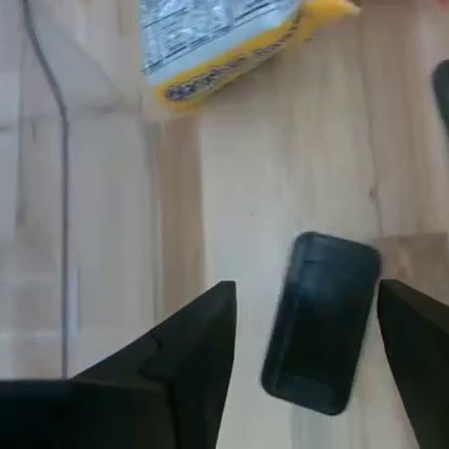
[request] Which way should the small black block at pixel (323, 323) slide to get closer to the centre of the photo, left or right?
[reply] left
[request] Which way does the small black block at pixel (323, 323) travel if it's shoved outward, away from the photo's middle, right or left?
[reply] right
